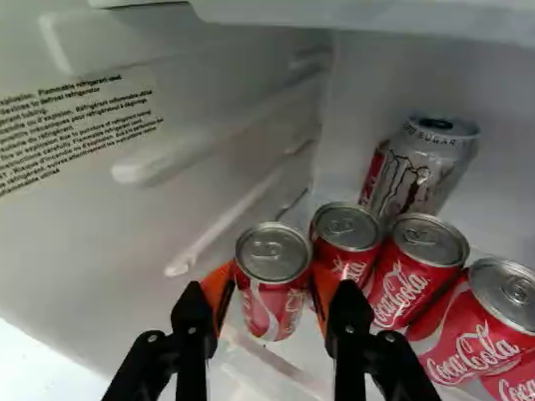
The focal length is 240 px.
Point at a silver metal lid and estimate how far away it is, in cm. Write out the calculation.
Location: (273, 253)
Endpoints: (249, 229), (297, 277)
Apparent size = sqrt((297 - 249)**2 + (277 - 229)**2) = 68 px
Real size ~ 4.9 cm
Depth = focal length * real size / apparent size = 240 * 4.9 / 68 = 17.3 cm
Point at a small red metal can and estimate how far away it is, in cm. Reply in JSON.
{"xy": [424, 253], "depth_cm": 16.6}
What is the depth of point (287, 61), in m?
0.209
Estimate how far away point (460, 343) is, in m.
0.155
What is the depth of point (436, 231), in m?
0.178
